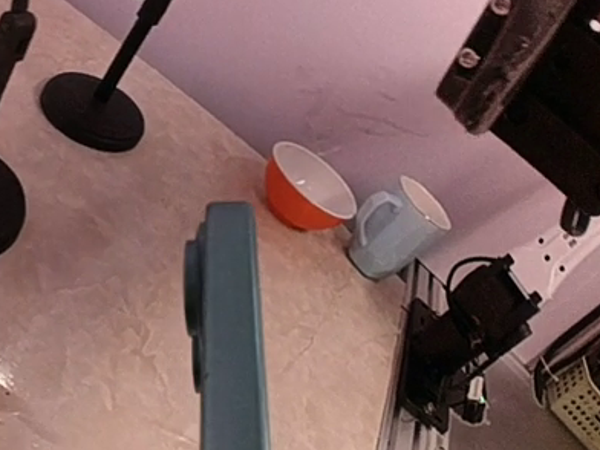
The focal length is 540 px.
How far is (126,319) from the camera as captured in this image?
14.27 inches

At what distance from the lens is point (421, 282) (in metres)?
0.746

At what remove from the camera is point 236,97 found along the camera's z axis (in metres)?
0.754

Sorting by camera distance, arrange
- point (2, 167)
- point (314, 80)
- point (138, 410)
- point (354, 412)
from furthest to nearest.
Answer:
point (314, 80)
point (354, 412)
point (2, 167)
point (138, 410)

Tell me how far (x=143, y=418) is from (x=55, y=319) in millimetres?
87

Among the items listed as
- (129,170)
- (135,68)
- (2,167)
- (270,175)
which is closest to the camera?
(2,167)

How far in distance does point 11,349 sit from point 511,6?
30.6 centimetres

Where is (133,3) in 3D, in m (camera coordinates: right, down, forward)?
(-0.236, -0.331, 0.730)

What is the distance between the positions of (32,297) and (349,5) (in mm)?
542

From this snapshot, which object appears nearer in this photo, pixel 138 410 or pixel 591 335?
pixel 138 410

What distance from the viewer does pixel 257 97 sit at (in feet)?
2.456

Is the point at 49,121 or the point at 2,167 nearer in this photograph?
the point at 2,167

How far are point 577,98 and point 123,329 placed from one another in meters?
0.311

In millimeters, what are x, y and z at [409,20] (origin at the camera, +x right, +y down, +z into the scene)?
(146, -264, 662)

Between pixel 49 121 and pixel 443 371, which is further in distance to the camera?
pixel 443 371

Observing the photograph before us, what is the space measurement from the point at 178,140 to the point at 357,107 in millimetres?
260

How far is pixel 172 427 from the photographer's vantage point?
0.324m

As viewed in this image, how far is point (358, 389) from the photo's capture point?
484 millimetres

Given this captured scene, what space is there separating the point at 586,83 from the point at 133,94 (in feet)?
1.760

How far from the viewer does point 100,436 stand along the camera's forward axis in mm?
285

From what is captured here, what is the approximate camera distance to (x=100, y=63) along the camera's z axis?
0.600 meters

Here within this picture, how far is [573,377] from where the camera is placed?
74.4cm

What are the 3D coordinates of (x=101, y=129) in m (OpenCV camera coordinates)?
(-0.185, -0.093, 0.482)
